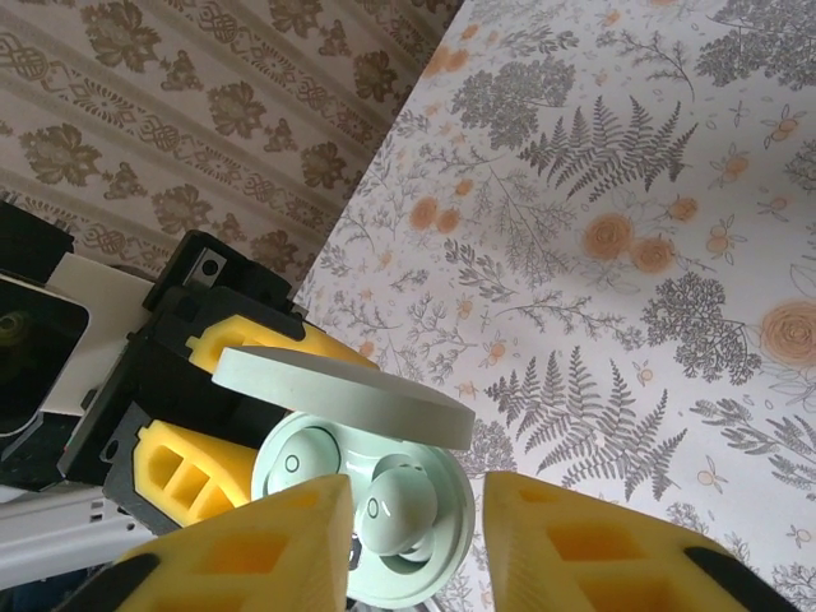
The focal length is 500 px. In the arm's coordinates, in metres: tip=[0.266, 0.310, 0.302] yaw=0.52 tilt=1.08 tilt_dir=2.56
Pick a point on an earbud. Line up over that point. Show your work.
Earbud: pixel (400, 504)
Going straight down, the gripper lands at: (469, 501)
Offset right in the picture ~ -0.009 m
Offset up in the picture ~ -0.001 m
Picture right, in the arm's axes = (cos(yaw), sin(yaw)) = (cos(0.52), sin(0.52)) = (0.868, 0.497)
Picture up, in the arm's axes = (-sin(yaw), cos(yaw)) = (-0.497, 0.868)
Move = offset right * picture right + offset up * picture up = -0.009 * (0.868, 0.497) + (-0.001) * (-0.497, 0.868) = (-0.007, -0.005) m
Target = tip + move = (0.266, 0.310) + (-0.007, -0.005) = (0.259, 0.305) m
Distance to move = sqrt((-0.007)**2 + (-0.005)**2) = 0.009 m
Lined up before moving (within 0.02 m)? 0.009 < 0.02, so yes
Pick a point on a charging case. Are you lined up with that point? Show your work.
Charging case: pixel (386, 421)
Going straight down, the gripper lands at: (469, 501)
Offset right in the picture ~ 0.003 m
Offset up in the picture ~ 0.011 m
Picture right, in the arm's axes = (cos(yaw), sin(yaw)) = (cos(0.52), sin(0.52)) = (0.868, 0.497)
Picture up, in the arm's axes = (-sin(yaw), cos(yaw)) = (-0.497, 0.868)
Move = offset right * picture right + offset up * picture up = 0.003 * (0.868, 0.497) + 0.011 * (-0.497, 0.868) = (-0.003, 0.011) m
Target = tip + move = (0.266, 0.310) + (-0.003, 0.011) = (0.263, 0.321) m
Distance to move = sqrt((-0.003)**2 + 0.011**2) = 0.011 m
Lined up (within 0.02 m)? 0.011 < 0.02, so yes
